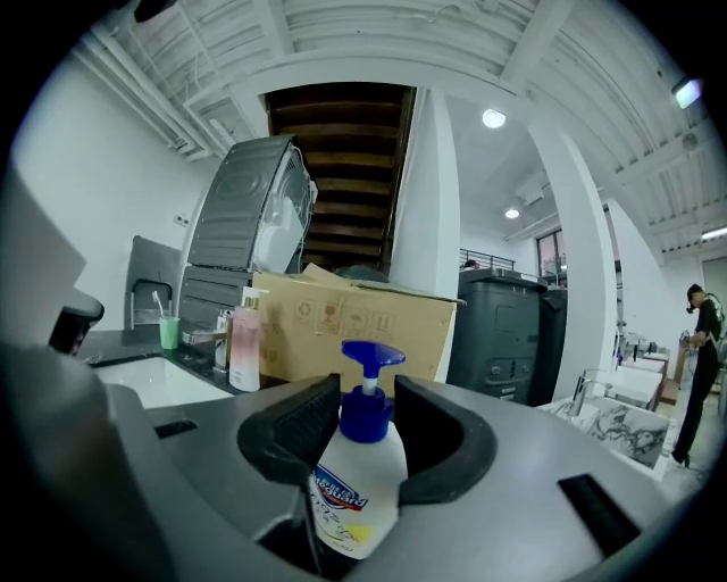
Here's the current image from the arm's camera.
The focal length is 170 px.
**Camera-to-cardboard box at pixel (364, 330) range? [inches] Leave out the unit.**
15.1

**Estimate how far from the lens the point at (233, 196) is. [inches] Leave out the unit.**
28.2

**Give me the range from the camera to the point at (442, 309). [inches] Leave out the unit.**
14.8

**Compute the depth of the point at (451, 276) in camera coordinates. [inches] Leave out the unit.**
24.6

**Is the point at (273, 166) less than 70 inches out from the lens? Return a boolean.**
True

